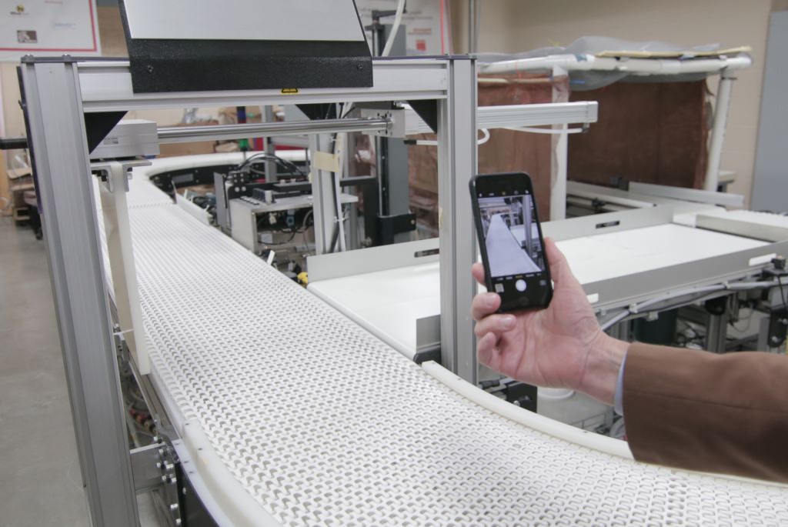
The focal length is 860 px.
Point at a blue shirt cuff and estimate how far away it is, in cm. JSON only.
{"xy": [619, 390], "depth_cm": 83.0}
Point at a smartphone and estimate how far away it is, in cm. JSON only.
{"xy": [512, 239], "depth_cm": 94.2}
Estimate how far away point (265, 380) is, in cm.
107.4
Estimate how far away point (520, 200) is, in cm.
96.0
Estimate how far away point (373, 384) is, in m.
1.072
